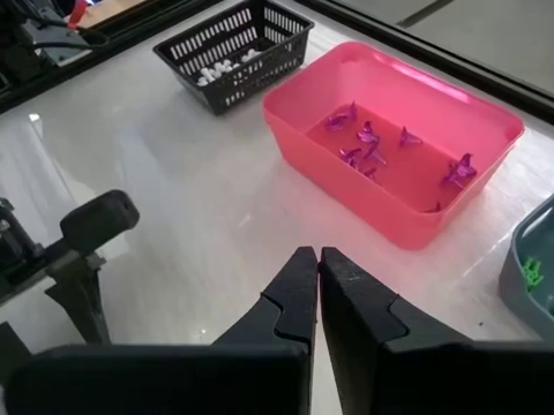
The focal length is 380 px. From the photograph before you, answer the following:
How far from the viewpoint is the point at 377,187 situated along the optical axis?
256mm

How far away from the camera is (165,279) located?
0.315 m

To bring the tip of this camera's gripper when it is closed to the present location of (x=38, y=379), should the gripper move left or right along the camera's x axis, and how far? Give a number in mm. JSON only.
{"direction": "left", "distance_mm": 36}

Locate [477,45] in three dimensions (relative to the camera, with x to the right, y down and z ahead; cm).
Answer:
(94.7, -76.6, 173.4)

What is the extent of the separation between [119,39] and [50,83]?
4.30 inches

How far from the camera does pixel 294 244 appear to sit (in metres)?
0.316

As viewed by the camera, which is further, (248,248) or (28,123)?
(28,123)

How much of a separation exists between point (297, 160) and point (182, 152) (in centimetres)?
13.2

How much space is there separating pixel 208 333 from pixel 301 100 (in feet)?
0.736

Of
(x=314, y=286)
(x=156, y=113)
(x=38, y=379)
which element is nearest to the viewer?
(x=38, y=379)

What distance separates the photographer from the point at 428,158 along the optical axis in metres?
0.344

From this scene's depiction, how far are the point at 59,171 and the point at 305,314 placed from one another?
423 mm

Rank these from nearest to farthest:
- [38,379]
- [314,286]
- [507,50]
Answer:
[38,379], [314,286], [507,50]

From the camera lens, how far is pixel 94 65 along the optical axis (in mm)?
526

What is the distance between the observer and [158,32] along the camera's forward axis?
1.810 feet

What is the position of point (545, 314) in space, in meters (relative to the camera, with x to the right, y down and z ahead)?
(0.162, 0.064, 0.220)

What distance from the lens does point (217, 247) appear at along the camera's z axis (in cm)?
32.6

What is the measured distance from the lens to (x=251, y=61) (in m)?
0.395

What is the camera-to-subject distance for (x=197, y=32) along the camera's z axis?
1.462 ft

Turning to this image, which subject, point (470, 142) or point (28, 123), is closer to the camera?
point (470, 142)

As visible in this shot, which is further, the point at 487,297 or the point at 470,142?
the point at 470,142

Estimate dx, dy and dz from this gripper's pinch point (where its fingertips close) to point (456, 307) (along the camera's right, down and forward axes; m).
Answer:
(0.116, 0.054, 0.158)

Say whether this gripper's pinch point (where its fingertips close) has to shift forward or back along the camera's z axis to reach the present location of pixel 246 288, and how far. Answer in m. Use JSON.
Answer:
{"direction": "forward", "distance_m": 0.191}

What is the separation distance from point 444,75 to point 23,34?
1.650ft

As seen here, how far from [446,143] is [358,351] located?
12.39 inches

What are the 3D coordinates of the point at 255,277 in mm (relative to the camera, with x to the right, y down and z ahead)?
(-17, 56, 304)

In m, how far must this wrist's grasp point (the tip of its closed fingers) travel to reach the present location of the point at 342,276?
0.023
